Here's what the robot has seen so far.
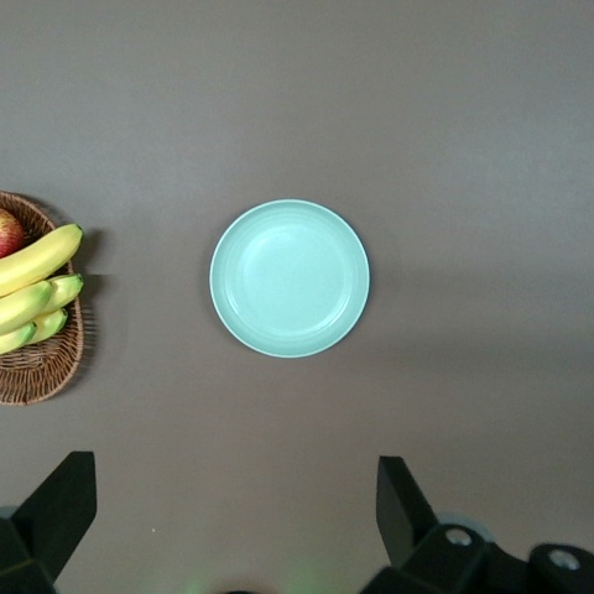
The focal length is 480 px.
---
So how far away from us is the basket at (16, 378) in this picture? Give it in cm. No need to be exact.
Approximately 64 centimeters.
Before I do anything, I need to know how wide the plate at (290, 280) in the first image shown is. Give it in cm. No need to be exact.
Approximately 20 centimeters.
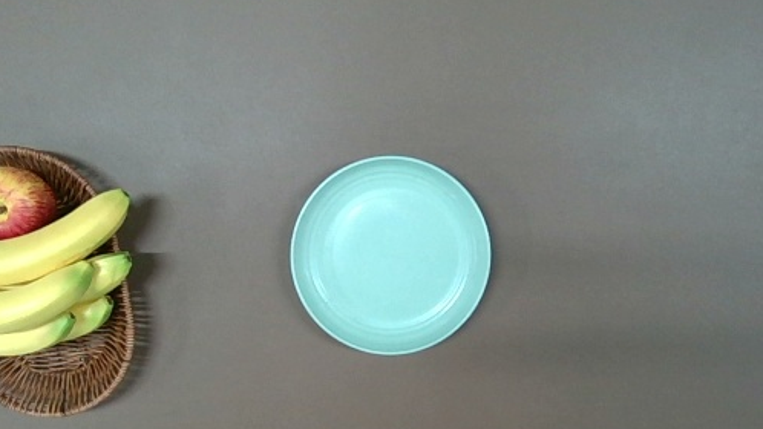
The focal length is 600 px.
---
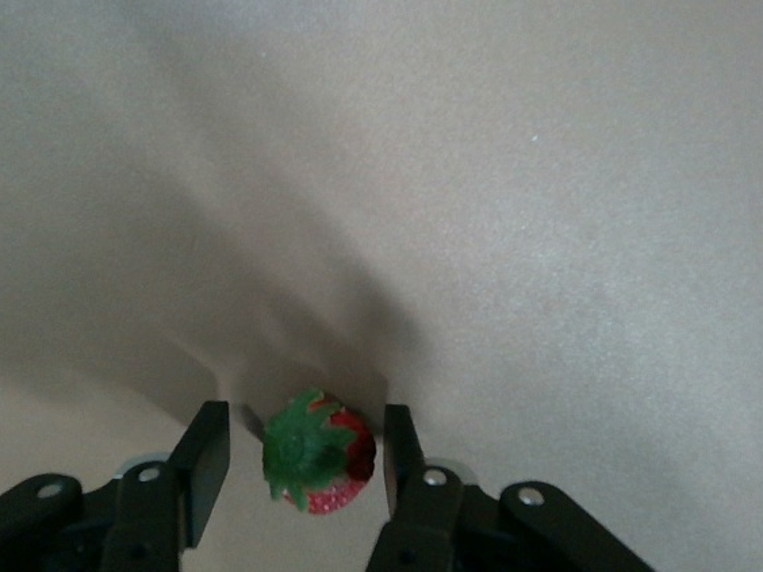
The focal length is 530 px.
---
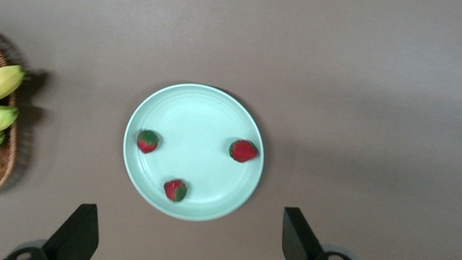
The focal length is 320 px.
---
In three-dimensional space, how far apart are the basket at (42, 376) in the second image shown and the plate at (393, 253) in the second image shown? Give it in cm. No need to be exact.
Approximately 40 centimeters.
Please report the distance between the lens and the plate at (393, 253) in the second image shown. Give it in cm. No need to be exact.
Approximately 61 centimeters.
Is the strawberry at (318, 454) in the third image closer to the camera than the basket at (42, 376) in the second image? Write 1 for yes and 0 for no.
1
